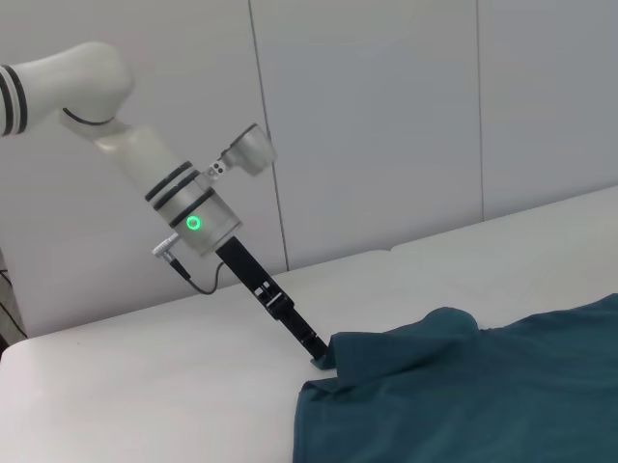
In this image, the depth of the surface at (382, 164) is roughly 36in.
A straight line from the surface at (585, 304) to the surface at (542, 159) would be 16in long.
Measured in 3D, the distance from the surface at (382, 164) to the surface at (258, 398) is 18in.
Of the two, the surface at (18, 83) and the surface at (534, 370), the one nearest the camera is the surface at (18, 83).
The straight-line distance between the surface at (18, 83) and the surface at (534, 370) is 21in.
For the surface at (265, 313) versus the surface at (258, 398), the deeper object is the surface at (265, 313).
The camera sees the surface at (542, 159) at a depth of 41in.
